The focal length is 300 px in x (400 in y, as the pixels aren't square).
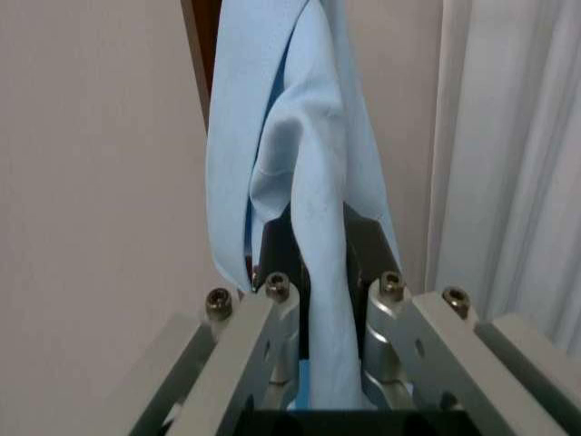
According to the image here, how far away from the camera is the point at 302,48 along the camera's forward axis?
0.404 feet

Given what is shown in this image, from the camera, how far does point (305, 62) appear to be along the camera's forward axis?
12.3 centimetres

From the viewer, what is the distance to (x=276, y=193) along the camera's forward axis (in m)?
0.144

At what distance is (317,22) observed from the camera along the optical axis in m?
0.123

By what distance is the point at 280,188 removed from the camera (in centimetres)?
14.3

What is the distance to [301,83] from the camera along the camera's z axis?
0.399 ft

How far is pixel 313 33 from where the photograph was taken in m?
0.122

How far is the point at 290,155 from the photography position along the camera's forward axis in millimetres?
132
